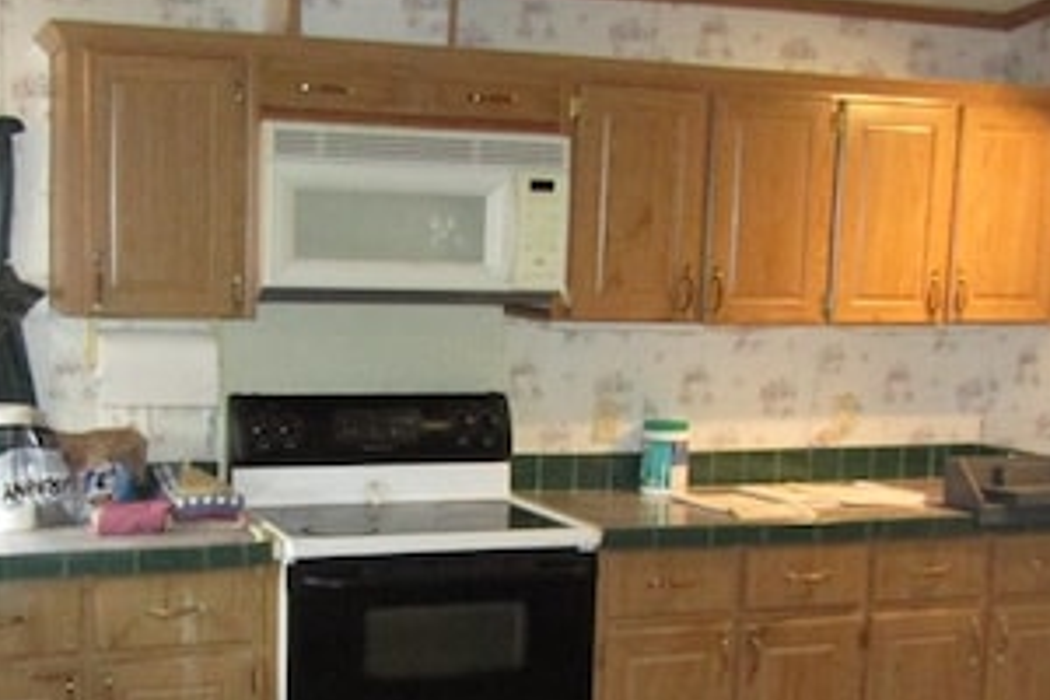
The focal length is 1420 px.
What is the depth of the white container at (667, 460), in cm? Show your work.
Edges: (666, 417), (663, 494)
Actual span ~ 22.7 cm
Span in pixels = sqrt((666 - 663)**2 + (494 - 417)**2) = 77 px
Distance = focal length * actual span / span in pixels = 1420 * 22.7 / 77 = 418.6 cm
